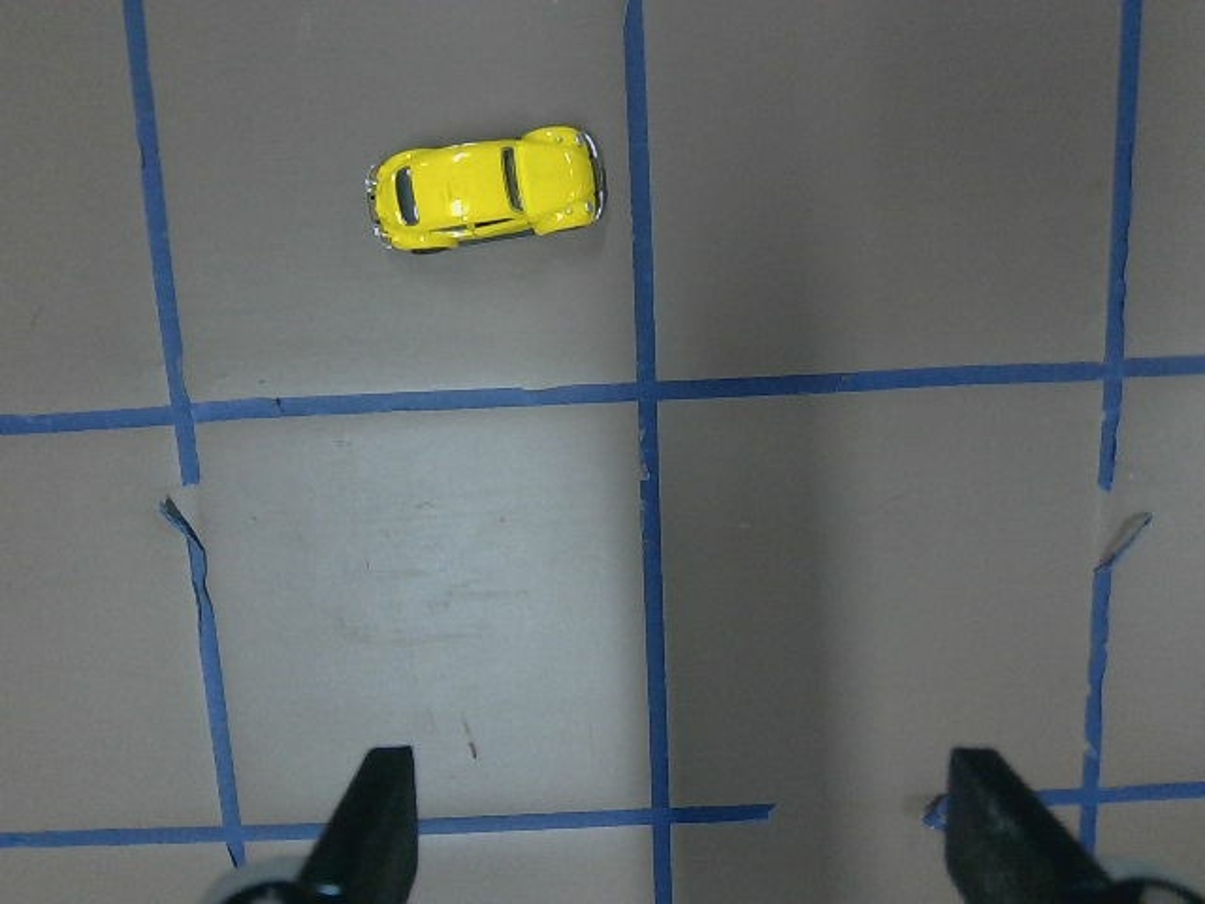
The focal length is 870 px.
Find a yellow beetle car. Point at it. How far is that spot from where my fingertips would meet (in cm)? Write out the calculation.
Where the fingertips would meet: pixel (675, 768), depth ≈ 16.0 cm
Yellow beetle car: pixel (437, 198), depth ≈ 40.4 cm
Ahead = object depth - fingertip depth = 40.4 - 16.0 = 24.4 cm
Right of the fingertips ≈ -9.1 cm
Down from the fingertips ≈ -17.6 cm
Distance = √(ahead² + right² + down²) = √(24.4² + (-9.1)² + (-17.6)²) = 31.4 cm
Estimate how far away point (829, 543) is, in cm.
46.7
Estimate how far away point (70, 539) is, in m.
0.46
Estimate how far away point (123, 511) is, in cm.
46.2
